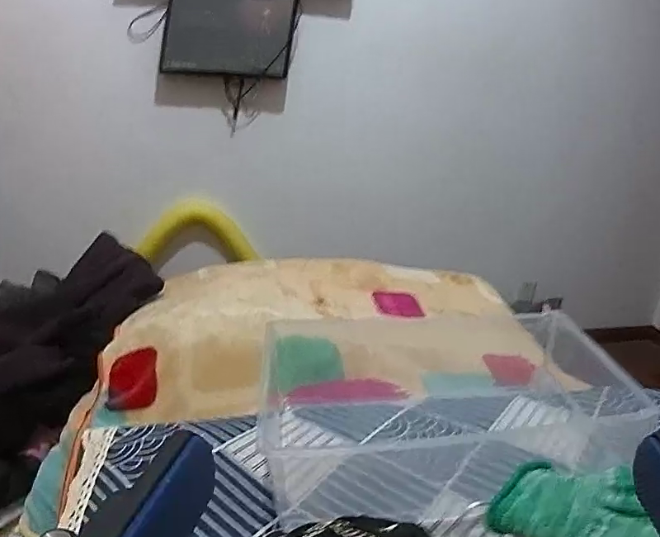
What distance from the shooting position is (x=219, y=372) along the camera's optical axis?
0.637m

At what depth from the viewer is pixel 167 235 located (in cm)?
160.4

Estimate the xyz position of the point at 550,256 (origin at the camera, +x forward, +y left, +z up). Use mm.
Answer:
(1934, -896, 55)

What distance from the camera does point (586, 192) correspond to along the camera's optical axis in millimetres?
1870

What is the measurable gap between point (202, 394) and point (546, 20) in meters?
1.743

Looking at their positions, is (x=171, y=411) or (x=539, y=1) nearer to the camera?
(x=171, y=411)

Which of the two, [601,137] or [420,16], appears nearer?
[420,16]

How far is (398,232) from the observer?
1771 mm

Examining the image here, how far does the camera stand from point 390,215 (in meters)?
1.744

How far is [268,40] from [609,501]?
4.881 ft

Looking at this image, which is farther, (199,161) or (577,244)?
(577,244)

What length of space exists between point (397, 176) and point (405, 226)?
18.4cm

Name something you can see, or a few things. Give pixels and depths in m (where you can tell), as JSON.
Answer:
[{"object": "clear plastic box", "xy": [425, 411]}, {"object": "patterned blanket", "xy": [309, 320]}, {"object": "green knitted glove", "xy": [598, 535], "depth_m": 0.191}]

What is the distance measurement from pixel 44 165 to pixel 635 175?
2299 millimetres

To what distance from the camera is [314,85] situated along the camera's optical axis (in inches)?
61.22

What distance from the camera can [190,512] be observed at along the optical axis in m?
0.101

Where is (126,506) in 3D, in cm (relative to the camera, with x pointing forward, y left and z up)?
(8.4, 4.1, -4.4)

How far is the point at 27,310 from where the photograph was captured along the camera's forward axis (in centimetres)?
80.9
